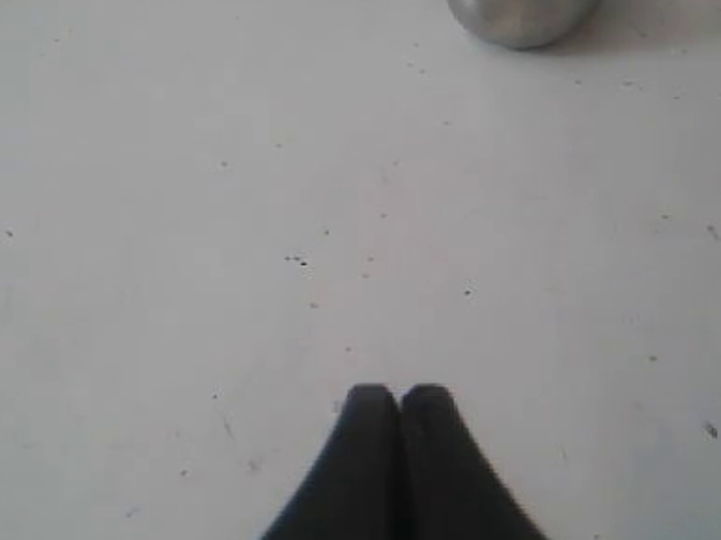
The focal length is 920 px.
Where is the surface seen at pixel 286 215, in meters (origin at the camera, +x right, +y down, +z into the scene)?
(-0.027, -0.020, 0.341)

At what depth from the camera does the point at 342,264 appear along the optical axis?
1.048 ft

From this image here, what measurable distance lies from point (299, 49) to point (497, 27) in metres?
0.096

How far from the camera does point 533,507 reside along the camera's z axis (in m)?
0.244

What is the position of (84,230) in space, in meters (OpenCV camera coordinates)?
(-0.105, -0.015, 0.354)

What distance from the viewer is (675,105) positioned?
0.352 meters

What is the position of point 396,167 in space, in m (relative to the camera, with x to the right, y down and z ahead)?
(0.014, -0.040, 0.351)

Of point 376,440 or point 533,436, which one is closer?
point 376,440

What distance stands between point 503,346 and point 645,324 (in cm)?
4.4

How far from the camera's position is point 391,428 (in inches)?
4.06

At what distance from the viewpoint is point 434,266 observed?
311mm

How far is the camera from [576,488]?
9.66 inches

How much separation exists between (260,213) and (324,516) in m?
0.265

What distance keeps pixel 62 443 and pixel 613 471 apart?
0.161 meters

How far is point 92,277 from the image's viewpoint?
336 mm

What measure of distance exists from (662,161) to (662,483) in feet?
0.435

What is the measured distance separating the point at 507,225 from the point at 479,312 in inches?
1.63

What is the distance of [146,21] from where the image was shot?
462 millimetres

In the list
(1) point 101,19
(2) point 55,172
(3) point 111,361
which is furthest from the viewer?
(1) point 101,19

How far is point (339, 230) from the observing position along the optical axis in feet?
1.086

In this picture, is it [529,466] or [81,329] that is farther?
[81,329]

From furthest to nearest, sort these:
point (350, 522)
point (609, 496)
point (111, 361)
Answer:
point (111, 361), point (609, 496), point (350, 522)
